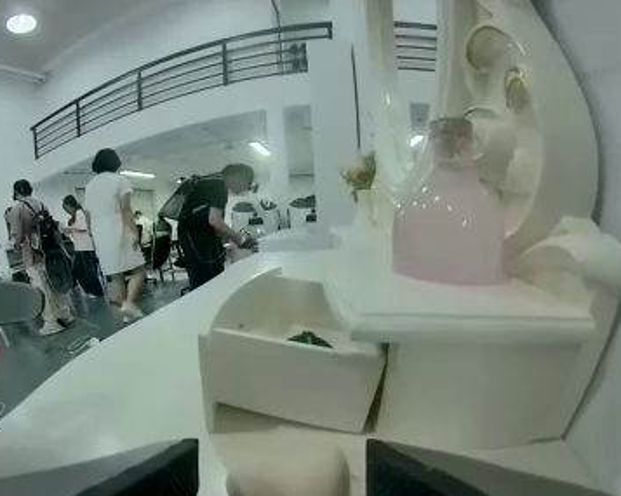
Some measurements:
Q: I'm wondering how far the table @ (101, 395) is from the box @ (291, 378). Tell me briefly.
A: 17.7 cm or so.
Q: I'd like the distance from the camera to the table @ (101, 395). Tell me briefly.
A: Its depth is about 15.8 cm.
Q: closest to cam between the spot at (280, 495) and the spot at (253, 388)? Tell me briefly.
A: The spot at (280, 495) is nearer.
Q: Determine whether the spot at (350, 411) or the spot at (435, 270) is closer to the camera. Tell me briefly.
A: Going with the spot at (350, 411).
